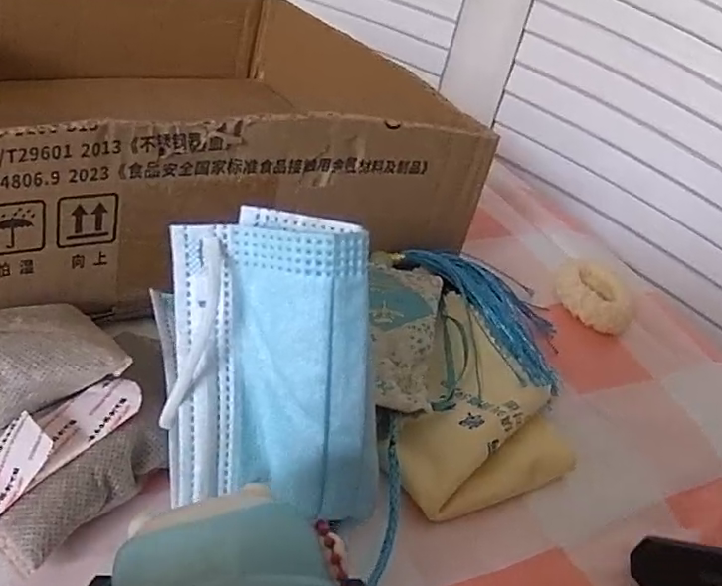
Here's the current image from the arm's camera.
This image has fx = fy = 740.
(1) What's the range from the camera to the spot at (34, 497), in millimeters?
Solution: 175 millimeters
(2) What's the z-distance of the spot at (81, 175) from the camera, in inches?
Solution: 8.7 inches
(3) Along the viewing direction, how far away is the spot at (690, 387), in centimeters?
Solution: 33.2 centimeters
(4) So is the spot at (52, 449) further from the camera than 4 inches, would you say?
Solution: yes
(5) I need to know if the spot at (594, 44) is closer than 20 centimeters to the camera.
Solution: no
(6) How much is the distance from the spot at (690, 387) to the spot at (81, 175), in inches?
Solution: 11.1 inches
